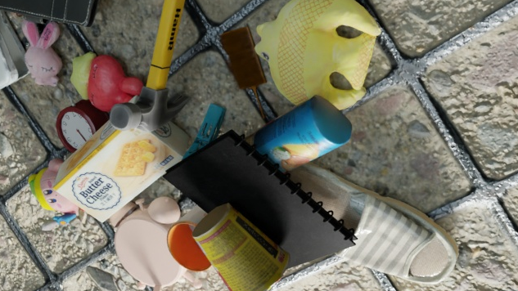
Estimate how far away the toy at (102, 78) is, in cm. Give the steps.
Endpoints: (76, 56), (128, 102)
Physical size ≈ 10.5 cm
Apparent size = √((128 - 76)² + (102 - 56)²) = 69 px
Focal length ≈ 750 px
Distance = focal length × physical size / apparent size = 750 × 10.5 / 69 = 114.1 cm
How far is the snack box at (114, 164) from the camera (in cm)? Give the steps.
Endpoints: (73, 202), (169, 120)
Physical size ≈ 19.5 cm
Apparent size = √((169 - 73)² + (202 - 120)²) = 126 px
Distance = focal length × physical size / apparent size = 750 × 19.5 / 126 = 116.1 cm
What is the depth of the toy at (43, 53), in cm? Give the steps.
Endpoints: (49, 21), (52, 86)
Physical size ≈ 10.3 cm
Apparent size = √((52 - 49)² + (86 - 21)²) = 65 px
Distance = focal length × physical size / apparent size = 750 × 10.3 / 65 = 118.8 cm
